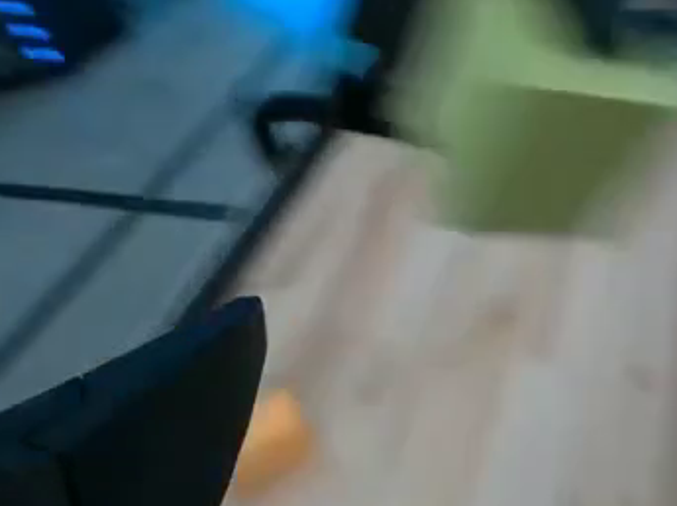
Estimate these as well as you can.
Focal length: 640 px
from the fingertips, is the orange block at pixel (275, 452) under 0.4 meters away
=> yes
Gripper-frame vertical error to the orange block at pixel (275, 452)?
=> 0.197 meters down
